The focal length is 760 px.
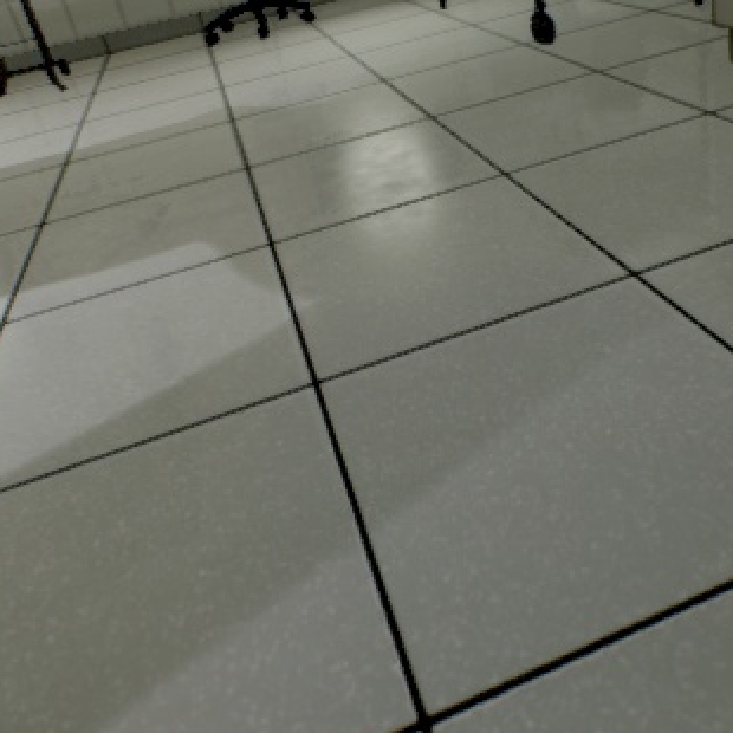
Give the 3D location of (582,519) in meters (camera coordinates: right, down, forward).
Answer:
(0.22, 0.15, 0.79)

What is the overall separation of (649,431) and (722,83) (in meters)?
1.25

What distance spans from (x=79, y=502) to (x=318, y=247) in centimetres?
63

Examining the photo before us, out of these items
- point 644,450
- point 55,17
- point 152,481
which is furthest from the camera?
point 55,17

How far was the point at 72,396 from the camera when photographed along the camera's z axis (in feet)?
3.93

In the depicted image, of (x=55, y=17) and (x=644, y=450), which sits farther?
(x=55, y=17)

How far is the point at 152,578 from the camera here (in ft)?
2.85

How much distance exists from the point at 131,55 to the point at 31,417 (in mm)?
3119

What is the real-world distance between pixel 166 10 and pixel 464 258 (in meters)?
3.33

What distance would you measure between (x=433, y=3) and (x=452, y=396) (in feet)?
9.67

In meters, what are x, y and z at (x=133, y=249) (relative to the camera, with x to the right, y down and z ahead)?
(-0.48, -0.26, 1.61)

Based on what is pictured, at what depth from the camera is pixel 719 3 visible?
66.5 inches

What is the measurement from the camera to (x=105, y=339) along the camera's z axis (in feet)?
4.33

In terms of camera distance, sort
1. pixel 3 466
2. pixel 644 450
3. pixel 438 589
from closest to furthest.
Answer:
pixel 438 589
pixel 644 450
pixel 3 466

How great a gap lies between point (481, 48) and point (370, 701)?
2257 mm

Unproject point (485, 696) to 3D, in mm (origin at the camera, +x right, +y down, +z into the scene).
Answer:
(102, 261, 673)

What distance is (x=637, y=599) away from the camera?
2.31 feet

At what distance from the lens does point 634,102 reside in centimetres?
171

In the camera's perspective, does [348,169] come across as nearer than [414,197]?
No

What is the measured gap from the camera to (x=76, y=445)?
1092 mm

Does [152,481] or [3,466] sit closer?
[152,481]

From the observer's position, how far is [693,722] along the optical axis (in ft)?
2.01

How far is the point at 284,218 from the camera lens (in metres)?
1.58
